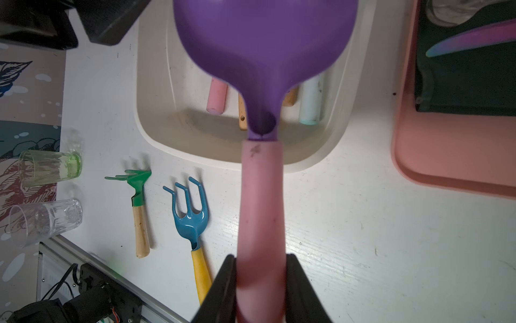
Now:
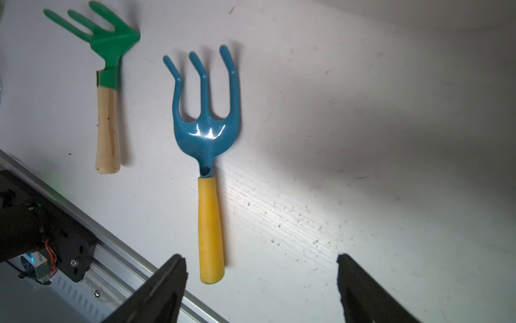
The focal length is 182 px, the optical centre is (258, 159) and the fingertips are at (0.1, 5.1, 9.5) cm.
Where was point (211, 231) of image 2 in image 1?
[203, 284]
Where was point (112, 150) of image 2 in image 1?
[144, 242]
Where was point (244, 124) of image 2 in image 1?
[211, 212]
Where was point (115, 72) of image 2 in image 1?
[141, 194]
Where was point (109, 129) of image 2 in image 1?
[141, 230]
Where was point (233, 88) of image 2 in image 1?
[201, 194]
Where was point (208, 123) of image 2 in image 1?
[192, 216]
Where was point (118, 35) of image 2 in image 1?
[140, 173]
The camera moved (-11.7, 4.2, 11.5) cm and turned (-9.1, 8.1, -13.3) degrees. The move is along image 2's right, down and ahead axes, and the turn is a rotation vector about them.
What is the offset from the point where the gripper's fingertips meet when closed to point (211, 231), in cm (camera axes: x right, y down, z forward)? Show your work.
Match in image 1: (203, 284)
Lens distortion: small
Without the rotation = (203, 284) rotated by (9.1, -8.1, 13.3) degrees = (156, 234)
Shift in x = 156 - 211 = -55 px
Pixels from centre = 156 - 258 = -102 px
Depth = (focal length · move right - pixels from centre · move ahead) / shift = (182 · (-11.7) - (-102) · 11.5) / (-55) = (-2129.4 - (-1173)) / (-55) = -956.4 / (-55) = 17.4 cm
Right of the camera ≈ -4.5 cm
Down from the camera ≈ 6.4 cm
Offset = (right, down, depth) - fingertips = (-4.5, 6.4, 17.4) - (0.1, 5.1, 9.5) = (-4.6, 1.3, 7.9) cm
Between the fingers? no
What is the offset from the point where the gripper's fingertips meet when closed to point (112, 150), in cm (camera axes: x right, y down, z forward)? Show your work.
Match in image 1: (144, 242)
Lens distortion: small, but non-square pixels can throw off triangulation
Depth ≈ 20.2 cm
Right of the camera = (x - centre x) · depth / focal length = (112 - 258) · 20.2 / 182 = -16.2 cm
Down from the camera = (y - centre y) · depth / focal length = (150 - 159) · 20.2 / 182 = -1.0 cm
Offset = (right, down, depth) - fingertips = (-16.2, -1.0, 20.2) - (0.1, 5.1, 9.5) = (-16.3, -6.1, 10.7) cm
Between the fingers? no
